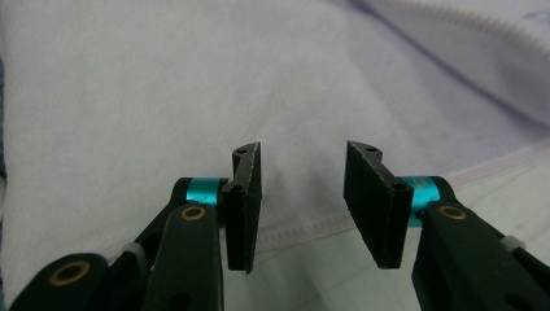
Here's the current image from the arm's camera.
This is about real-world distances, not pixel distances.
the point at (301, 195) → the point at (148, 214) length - 6.3 centimeters
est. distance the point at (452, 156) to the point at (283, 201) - 7.4 centimeters
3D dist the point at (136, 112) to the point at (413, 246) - 13.3 centimeters
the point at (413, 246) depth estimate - 9.1 centimeters
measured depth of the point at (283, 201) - 11.5 centimeters
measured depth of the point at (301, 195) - 11.5 centimeters
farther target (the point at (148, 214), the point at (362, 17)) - the point at (362, 17)
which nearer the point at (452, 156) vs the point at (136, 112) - the point at (452, 156)
